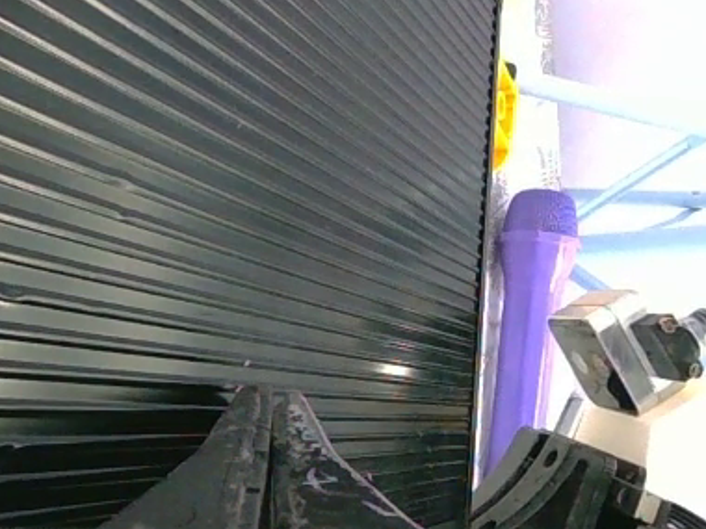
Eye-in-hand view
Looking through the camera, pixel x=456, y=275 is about 26 cm away.
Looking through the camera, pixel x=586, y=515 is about 27 cm away.
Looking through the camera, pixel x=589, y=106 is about 46 cm away.
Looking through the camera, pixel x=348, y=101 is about 19 cm away.
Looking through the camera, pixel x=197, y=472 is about 10 cm away.
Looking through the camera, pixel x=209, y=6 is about 14 cm away.
